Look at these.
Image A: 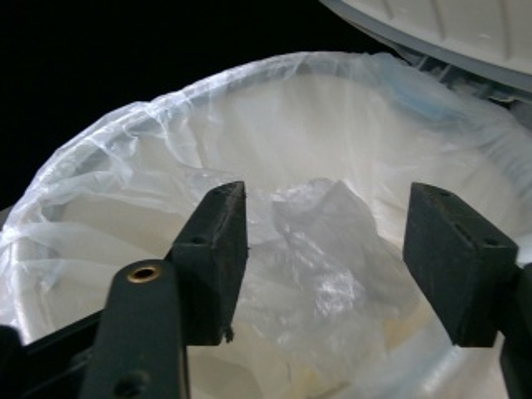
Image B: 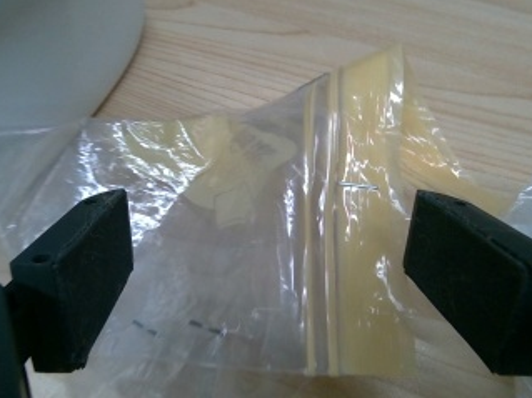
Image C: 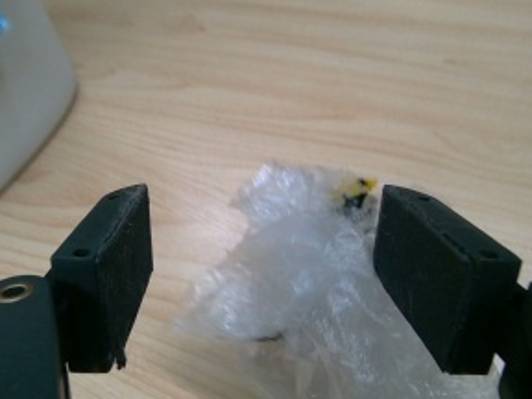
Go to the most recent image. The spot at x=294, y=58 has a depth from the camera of 27.9 cm.
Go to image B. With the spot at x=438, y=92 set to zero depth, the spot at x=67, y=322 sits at -10.6 cm.
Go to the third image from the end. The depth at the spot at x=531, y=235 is 11.4 cm.
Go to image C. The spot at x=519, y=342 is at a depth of 7.0 cm.
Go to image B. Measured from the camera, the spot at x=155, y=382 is 11.0 cm away.
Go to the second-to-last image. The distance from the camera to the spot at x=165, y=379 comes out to 11.1 cm.
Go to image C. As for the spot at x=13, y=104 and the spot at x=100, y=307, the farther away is the spot at x=13, y=104.
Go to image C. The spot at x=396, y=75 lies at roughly 26.0 cm from the camera.
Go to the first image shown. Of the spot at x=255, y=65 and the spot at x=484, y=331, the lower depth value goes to the spot at x=484, y=331.
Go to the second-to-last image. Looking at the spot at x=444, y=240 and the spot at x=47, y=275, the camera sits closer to the spot at x=47, y=275.
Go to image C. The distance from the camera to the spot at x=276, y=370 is 16.5 cm.
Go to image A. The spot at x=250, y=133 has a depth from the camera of 22.9 cm.
